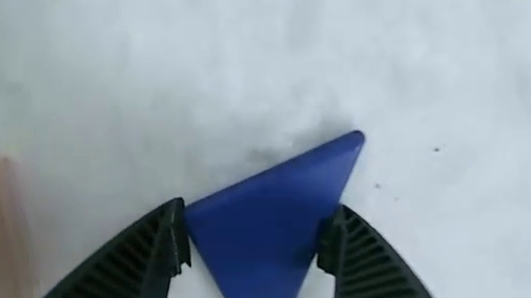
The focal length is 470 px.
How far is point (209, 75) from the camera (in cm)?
10.8
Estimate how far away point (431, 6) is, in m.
0.099
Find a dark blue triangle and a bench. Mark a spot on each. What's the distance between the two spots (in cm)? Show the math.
Dark blue triangle: pixel (269, 238), depth ≈ 11.3 cm
Bench: pixel (204, 18), depth ≈ 10.4 cm
Offset in the image plane ≈ 5.2 cm
Depth offset = 11.3 - 10.4 = 0.9 cm
Total distance = sqrt(offset in the image plane^2 + depth offset^2) = sqrt(5.2^2 + 0.9^2) = 5.3 cm
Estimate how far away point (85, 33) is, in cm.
10.8
